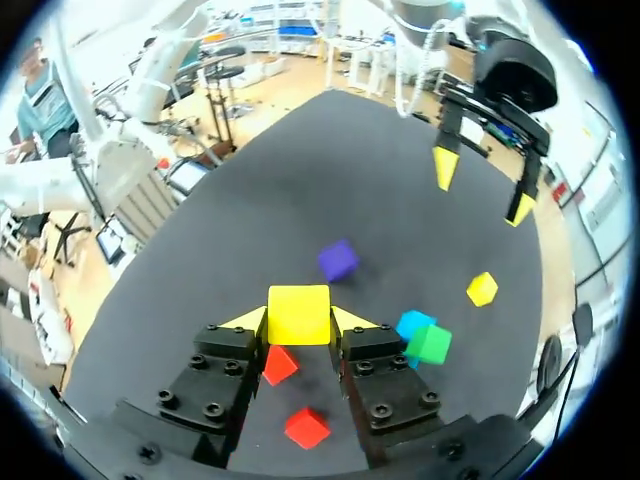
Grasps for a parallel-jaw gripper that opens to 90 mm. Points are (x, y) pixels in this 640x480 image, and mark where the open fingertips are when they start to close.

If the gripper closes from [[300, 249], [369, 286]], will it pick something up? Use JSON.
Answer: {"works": true}

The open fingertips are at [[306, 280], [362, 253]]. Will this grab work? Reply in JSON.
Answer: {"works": true}

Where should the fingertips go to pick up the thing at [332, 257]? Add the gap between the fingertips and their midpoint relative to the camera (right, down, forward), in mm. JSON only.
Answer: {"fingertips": [[316, 295], [351, 239]], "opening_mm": 79, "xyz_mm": [32, 36, 229]}

